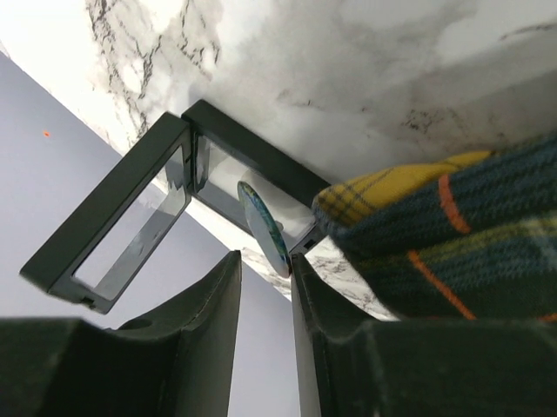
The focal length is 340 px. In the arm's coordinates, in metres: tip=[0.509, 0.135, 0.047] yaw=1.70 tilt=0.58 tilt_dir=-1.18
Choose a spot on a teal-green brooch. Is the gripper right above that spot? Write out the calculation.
Teal-green brooch: at (264, 228)
Spot straight below the gripper: (284, 230)
Offset right in the picture ≈ -0.004 m
Offset up in the picture ≈ 0.013 m
Picture right, in the arm's axes = (cos(yaw), sin(yaw)) = (cos(1.70), sin(1.70)) = (-0.129, 0.992)
Picture up, in the arm's axes = (-sin(yaw), cos(yaw)) = (-0.992, -0.129)
Move = offset right × picture right + offset up × picture up = -0.004 × (-0.129, 0.992) + 0.013 × (-0.992, -0.129) = (-0.012, -0.006) m
Target = tip + move = (0.509, 0.135) + (-0.012, -0.006) = (0.497, 0.129) m
Distance to move = √((-0.012)² + (-0.006)²) = 0.013 m
Lined up (within 0.02 m)? 0.013 < 0.02, so yes
